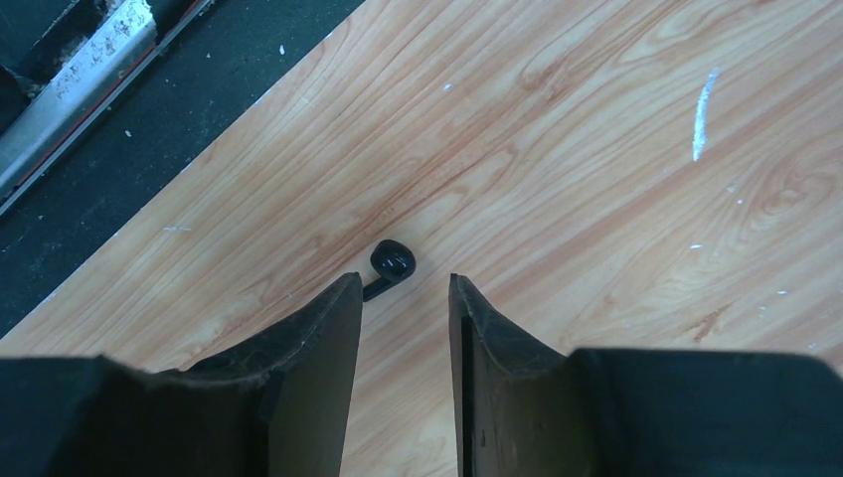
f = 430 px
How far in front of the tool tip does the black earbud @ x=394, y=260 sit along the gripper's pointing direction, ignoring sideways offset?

1.9 centimetres.

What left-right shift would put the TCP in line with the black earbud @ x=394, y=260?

Left 0.3 centimetres.

